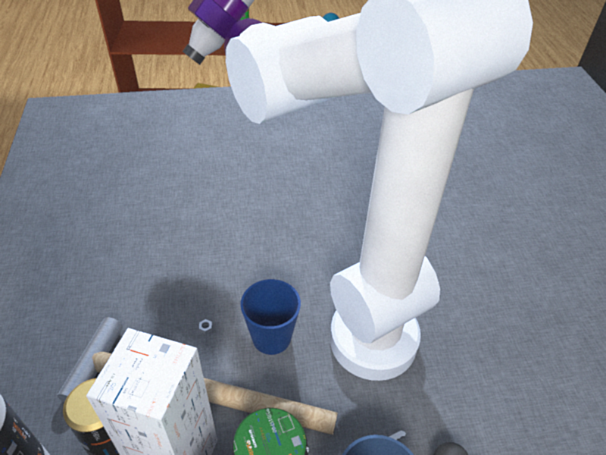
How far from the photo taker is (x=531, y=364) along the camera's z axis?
27.71 inches

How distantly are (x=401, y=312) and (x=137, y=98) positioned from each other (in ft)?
2.443

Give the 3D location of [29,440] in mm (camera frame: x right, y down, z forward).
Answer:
(-268, 209, 536)

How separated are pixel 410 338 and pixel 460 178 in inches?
14.67

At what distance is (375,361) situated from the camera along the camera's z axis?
66.2 centimetres

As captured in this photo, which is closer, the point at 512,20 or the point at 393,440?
the point at 512,20

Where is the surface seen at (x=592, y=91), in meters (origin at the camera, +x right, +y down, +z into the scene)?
(0.609, -0.286, 1.148)

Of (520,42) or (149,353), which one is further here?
(149,353)

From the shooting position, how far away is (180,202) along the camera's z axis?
0.890 metres

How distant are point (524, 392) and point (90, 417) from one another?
1.647 ft

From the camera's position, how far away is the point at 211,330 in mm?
724

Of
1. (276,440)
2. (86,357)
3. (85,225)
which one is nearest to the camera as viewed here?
(276,440)

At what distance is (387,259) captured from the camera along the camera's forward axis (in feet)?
1.801

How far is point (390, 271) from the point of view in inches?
22.09

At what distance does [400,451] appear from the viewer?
555mm

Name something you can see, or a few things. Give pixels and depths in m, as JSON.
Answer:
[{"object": "box", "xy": [154, 398], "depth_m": 0.446}, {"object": "nut", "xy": [204, 324], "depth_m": 0.729}, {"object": "cup", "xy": [270, 312], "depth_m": 0.723}]

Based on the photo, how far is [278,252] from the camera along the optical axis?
2.698ft

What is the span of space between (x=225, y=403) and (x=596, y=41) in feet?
3.497
